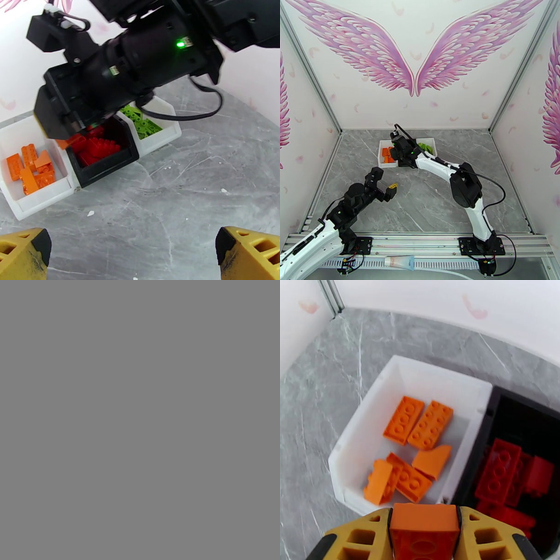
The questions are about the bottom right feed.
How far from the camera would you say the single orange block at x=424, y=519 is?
72 mm
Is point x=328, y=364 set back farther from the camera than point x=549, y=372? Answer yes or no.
yes
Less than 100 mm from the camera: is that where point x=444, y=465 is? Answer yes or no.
no
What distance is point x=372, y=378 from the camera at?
312 mm
